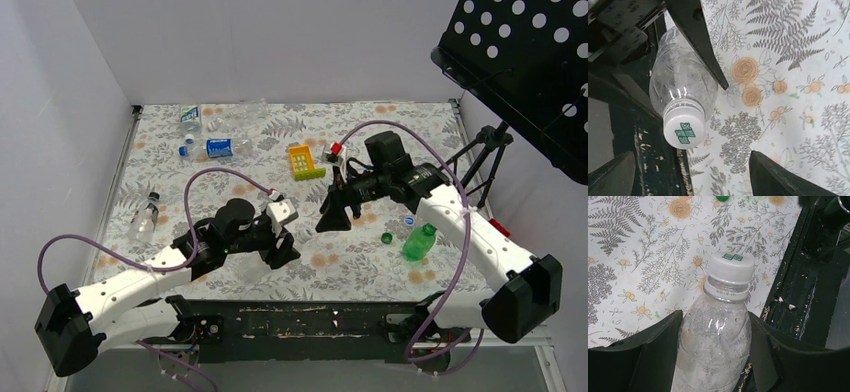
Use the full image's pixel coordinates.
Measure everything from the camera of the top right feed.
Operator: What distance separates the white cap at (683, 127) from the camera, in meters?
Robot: 0.181 meters, roughly.
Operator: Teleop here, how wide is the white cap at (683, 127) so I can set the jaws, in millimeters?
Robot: Somewhere near 28 millimeters.
